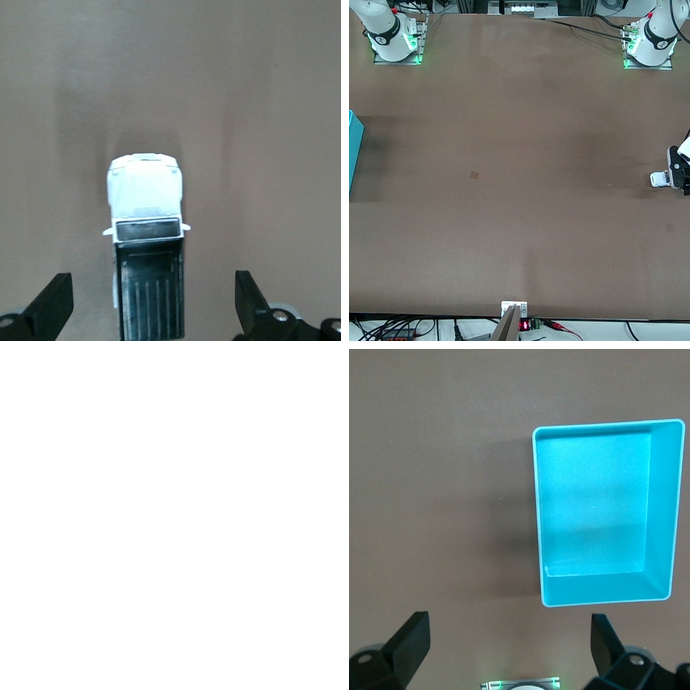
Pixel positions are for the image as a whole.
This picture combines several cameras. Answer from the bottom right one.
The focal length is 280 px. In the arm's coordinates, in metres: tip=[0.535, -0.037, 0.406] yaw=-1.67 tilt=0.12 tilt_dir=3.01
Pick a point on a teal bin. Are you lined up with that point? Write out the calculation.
Teal bin: at (607, 512)
Going straight down, the gripper lands at: (524, 503)
Error right in the picture: about 0.171 m
Error up in the picture: about -0.021 m
Picture right, in the arm's axes = (cos(yaw), sin(yaw)) = (cos(-1.67), sin(-1.67)) = (-0.099, -0.995)
Picture up, in the arm's axes = (-sin(yaw), cos(yaw)) = (0.995, -0.099)
Move = error right * picture right + error up * picture up = 0.171 * (-0.099, -0.995) + (-0.021) * (0.995, -0.099) = (-0.038, -0.168) m
Target = tip + move = (0.535, -0.037) + (-0.038, -0.168) = (0.497, -0.205) m
Distance to move = sqrt((-0.038)^2 + (-0.168)^2) = 0.172 m
Lined up (within 0.02 m)? 0.172 >= 0.02, so no
